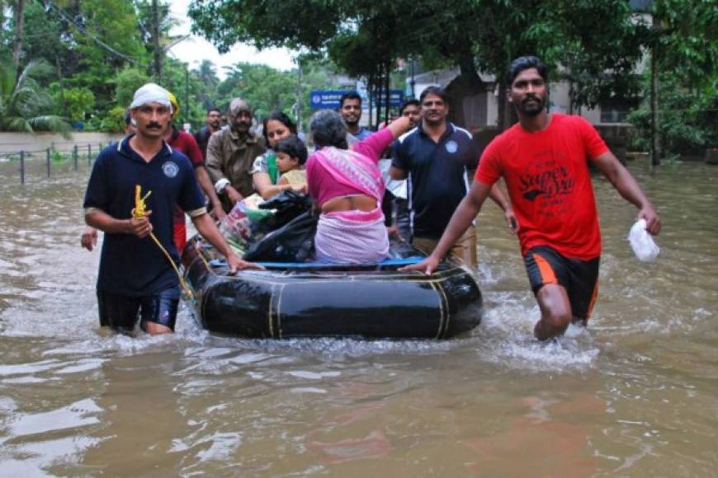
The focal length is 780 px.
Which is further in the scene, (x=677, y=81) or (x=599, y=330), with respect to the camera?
(x=677, y=81)

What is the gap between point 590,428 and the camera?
366cm

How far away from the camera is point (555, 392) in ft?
13.6

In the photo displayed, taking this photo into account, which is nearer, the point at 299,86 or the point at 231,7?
the point at 231,7

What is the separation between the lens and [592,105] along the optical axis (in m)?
23.0

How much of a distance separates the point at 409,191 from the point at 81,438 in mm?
3571

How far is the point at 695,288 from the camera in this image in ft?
22.7

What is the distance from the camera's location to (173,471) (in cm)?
324

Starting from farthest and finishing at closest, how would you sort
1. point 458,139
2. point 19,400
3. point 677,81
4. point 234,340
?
point 677,81
point 458,139
point 234,340
point 19,400

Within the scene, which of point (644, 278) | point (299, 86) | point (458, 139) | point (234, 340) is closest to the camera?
point (234, 340)

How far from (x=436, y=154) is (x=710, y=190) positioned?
1172cm

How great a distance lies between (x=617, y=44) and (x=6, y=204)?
11886mm

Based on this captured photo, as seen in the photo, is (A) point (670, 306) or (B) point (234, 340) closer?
(B) point (234, 340)

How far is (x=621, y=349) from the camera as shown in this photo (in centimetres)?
507

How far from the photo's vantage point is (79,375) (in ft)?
15.0

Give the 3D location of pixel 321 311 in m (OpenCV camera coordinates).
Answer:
(-0.24, 0.46, 4.98)

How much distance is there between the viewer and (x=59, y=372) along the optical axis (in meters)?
4.64

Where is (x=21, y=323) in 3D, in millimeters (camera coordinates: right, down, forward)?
(-2556, 640, 5938)

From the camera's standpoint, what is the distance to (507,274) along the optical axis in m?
8.08

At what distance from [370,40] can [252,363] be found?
17.2 metres

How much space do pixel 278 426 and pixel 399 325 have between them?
57.4 inches

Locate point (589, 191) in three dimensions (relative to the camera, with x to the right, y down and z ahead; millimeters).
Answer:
(1328, -273, 4520)

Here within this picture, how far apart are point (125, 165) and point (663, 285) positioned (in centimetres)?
490
